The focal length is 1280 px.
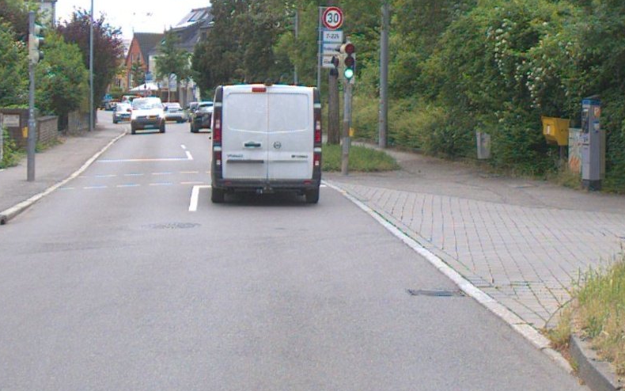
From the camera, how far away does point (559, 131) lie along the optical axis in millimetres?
28287

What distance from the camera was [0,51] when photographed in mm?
42519

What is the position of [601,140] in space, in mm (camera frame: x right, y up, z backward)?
(5978, 1089, -26324)

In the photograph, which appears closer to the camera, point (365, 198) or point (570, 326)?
point (570, 326)

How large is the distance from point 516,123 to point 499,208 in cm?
783

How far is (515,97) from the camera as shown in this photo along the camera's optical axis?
98.6ft

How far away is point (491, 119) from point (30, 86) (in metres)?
19.9

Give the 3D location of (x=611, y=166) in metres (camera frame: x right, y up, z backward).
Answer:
(6.42, 0.59, -27.28)

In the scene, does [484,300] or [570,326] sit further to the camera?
[484,300]

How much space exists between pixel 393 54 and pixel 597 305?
4340cm

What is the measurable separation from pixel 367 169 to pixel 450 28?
403 cm

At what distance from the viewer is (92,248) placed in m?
15.5

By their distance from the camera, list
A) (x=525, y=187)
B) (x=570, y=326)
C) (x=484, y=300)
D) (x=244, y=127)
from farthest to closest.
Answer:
(x=525, y=187), (x=244, y=127), (x=484, y=300), (x=570, y=326)

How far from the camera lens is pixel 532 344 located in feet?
29.2

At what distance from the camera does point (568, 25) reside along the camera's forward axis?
1000 inches

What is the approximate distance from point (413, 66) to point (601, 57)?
19440 mm

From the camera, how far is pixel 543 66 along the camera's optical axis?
1111 inches

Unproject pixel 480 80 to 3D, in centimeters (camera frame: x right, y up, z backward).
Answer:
(411, 267, -3100)

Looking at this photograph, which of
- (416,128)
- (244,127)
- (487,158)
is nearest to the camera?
(244,127)

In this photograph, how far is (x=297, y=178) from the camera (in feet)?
68.0

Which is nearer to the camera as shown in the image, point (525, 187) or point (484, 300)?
point (484, 300)

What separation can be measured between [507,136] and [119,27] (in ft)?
159

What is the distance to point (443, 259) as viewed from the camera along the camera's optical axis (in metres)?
13.9
